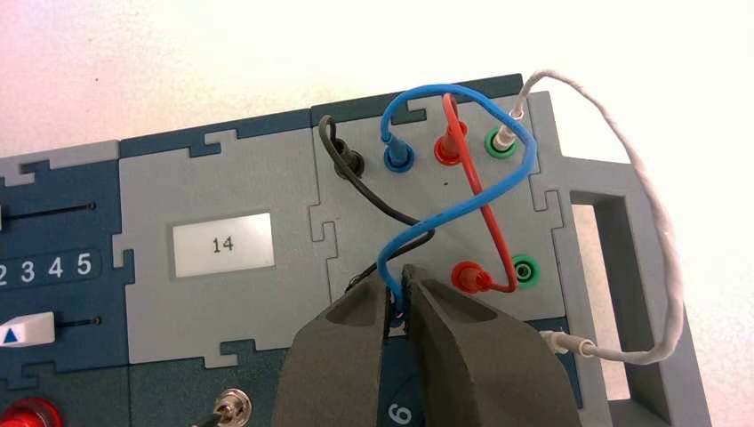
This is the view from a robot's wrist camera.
the small display located at (x=223, y=245) len ... 4.9 centimetres
the small display located at (x=223, y=245) width across ... 2.5 centimetres
the small display located at (x=223, y=245) distance to camera ... 17.9 centimetres
